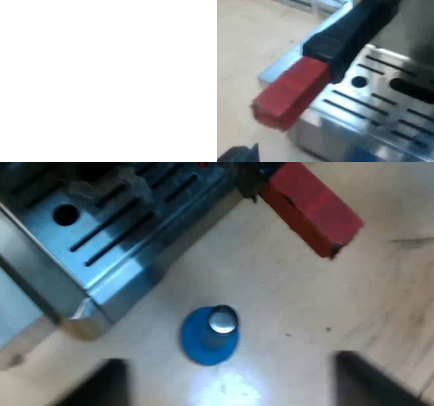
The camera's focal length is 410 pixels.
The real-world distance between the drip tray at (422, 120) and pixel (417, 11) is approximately 10.7 cm.
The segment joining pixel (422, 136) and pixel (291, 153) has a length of 14.9 cm.
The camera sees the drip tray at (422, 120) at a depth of 37.7 cm.
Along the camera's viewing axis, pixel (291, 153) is 44.4 cm out.
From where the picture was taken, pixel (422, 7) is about 38.9 cm away.
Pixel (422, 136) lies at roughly 36.2 cm from the camera.
